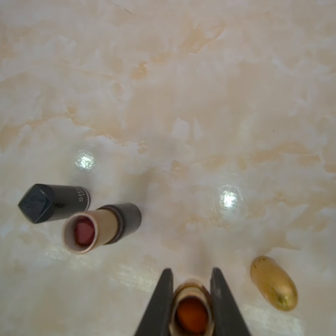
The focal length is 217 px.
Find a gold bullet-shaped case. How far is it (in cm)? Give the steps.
Pixel: (274, 283)
Edges: (255, 258), (293, 309)
Size in pixels = √((293 - 255)² + (309 - 258)²) = 64 px
Real size ≈ 3.6 cm
Depth = focal length × real size / size in pixels = 217 × 3.6 / 64 = 12.2 cm
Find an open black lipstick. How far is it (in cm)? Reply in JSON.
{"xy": [103, 227], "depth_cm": 9.9}
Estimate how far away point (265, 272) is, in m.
0.127
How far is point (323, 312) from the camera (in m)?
0.139
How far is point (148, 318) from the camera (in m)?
0.069
